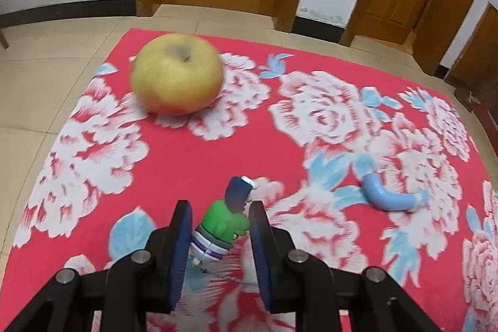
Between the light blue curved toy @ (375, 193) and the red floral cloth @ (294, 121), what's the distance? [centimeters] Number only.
10.0
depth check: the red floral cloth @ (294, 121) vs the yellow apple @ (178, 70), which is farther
red floral cloth
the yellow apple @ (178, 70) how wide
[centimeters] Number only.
7.1
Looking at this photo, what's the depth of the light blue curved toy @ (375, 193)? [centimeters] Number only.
18.1
